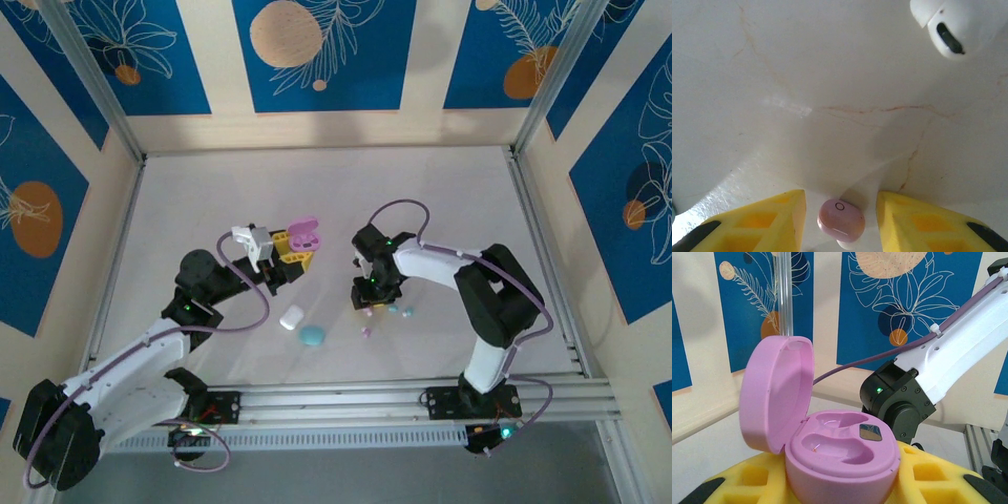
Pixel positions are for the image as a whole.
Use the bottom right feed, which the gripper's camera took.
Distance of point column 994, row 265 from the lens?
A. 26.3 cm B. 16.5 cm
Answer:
A
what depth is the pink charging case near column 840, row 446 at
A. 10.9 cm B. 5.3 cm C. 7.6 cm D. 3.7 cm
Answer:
C
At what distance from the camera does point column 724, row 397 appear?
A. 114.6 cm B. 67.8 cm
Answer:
B
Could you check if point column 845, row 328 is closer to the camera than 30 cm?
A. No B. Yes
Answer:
A
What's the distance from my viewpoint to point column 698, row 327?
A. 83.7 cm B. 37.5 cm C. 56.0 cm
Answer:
C
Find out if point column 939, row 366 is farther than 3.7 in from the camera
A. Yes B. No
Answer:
A
